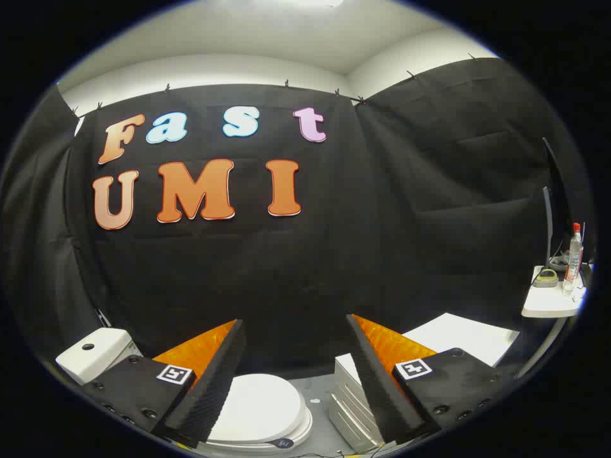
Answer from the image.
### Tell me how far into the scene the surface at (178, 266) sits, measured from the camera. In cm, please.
Approximately 87.5 cm.

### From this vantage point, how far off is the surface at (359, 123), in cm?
133.2 cm or so.

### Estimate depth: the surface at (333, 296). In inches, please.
44.5 in from the camera.

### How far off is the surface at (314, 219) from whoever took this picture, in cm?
Estimated at 114.8 cm.

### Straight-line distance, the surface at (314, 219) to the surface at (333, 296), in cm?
Roughly 51.8 cm in a straight line.

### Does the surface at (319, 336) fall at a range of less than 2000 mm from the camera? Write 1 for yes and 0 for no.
1

